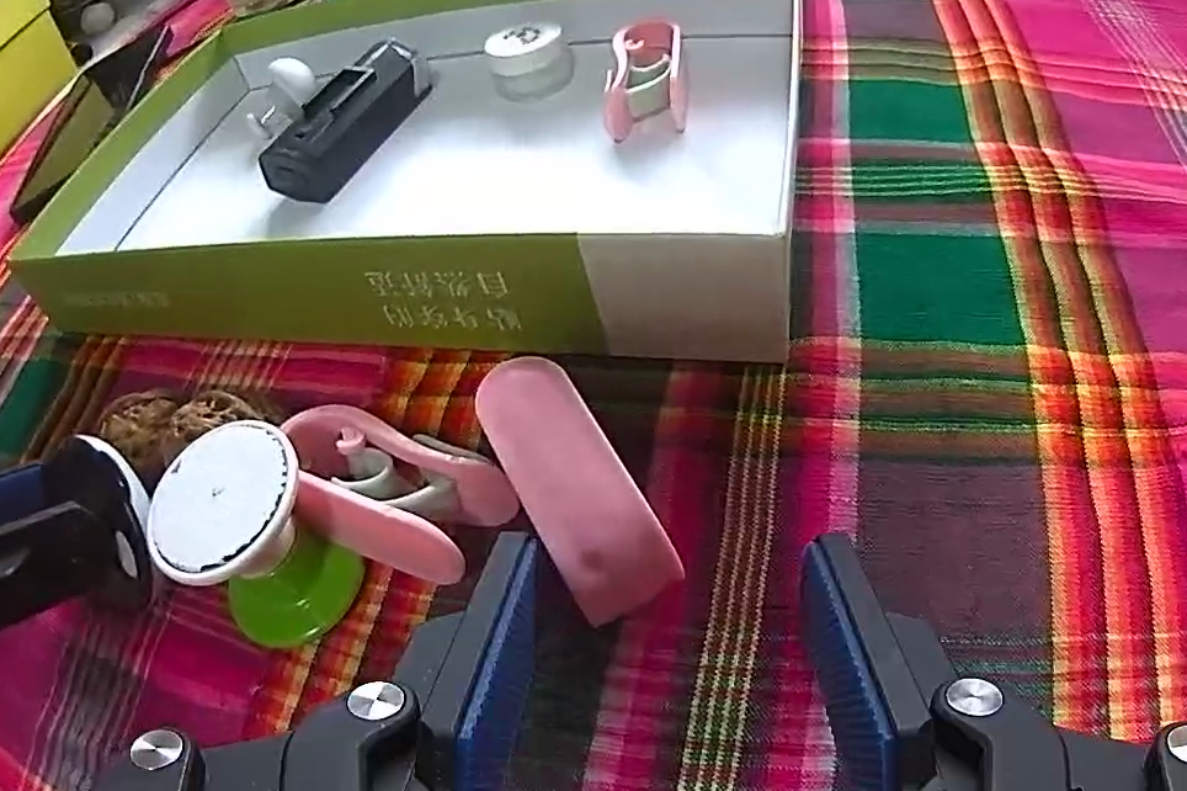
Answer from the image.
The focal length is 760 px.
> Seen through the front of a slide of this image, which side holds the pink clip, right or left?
left
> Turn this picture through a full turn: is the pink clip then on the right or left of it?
left
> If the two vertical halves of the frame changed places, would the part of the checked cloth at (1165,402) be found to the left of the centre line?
yes
